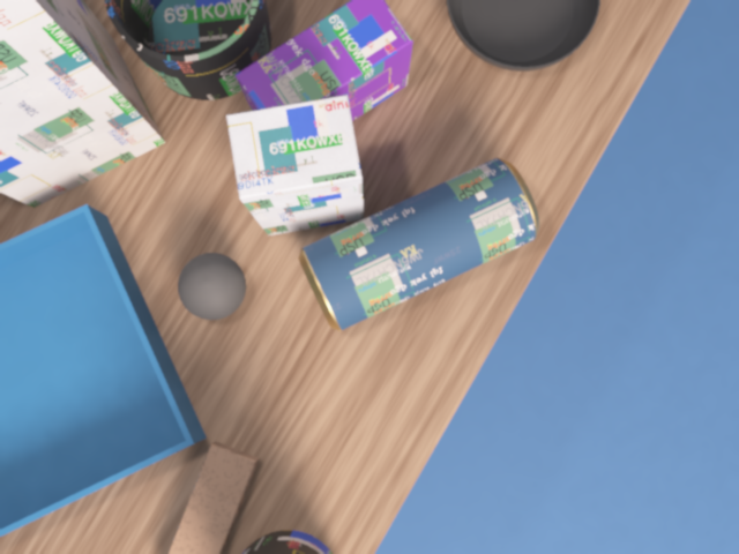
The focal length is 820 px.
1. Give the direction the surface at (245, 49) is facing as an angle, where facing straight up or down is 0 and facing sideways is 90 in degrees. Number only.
89
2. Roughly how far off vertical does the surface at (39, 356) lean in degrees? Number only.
90
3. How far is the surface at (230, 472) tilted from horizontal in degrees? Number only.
0
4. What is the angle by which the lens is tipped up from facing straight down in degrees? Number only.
6
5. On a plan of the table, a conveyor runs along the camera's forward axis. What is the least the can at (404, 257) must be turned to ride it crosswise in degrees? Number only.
25
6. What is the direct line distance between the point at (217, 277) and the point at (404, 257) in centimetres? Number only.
11
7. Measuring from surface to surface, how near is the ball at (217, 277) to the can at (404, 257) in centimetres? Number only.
3
